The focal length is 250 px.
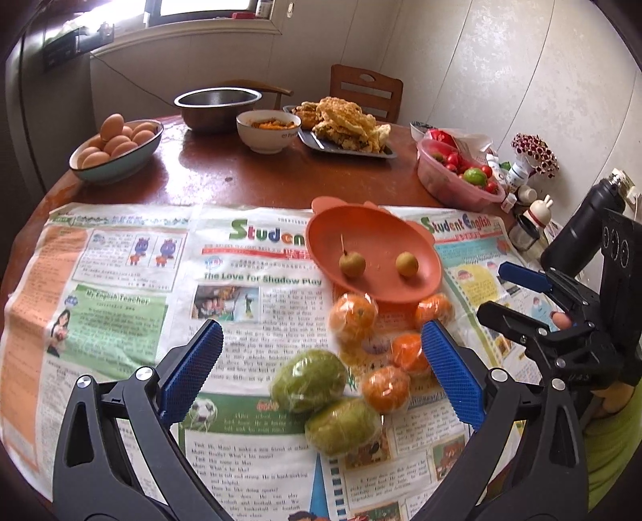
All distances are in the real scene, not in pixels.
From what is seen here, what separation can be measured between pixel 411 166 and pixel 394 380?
1.525ft

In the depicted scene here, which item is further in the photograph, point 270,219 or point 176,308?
point 270,219

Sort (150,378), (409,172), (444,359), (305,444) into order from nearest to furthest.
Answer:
(150,378) → (444,359) → (305,444) → (409,172)

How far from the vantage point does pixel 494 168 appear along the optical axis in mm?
518

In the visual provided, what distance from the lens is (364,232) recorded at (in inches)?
11.81

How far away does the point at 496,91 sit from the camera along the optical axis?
62.5 cm

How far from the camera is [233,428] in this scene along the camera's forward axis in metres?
0.139

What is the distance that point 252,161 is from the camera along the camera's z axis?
14.75 inches

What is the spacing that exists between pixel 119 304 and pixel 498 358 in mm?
412

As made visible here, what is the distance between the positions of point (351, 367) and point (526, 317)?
14.3cm

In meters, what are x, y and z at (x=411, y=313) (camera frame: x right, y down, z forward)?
(0.095, 0.059, 0.241)

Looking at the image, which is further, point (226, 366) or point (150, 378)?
point (226, 366)

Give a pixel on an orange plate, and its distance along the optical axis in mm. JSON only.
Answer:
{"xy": [401, 289], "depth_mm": 255}

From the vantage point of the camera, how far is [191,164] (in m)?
0.342

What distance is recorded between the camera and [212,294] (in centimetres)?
20.6

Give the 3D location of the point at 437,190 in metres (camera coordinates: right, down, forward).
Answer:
(0.212, -0.121, 0.405)

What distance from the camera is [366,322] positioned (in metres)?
0.187

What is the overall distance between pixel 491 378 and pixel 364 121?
501 mm
